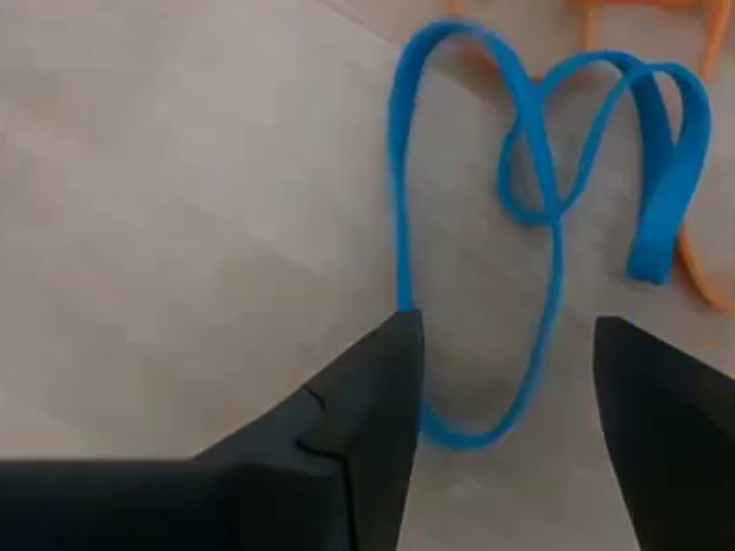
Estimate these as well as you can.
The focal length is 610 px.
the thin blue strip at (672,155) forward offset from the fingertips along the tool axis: 1.4 cm
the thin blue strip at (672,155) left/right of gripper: right
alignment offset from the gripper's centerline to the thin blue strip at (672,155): right 2.9 cm; up 3.0 cm
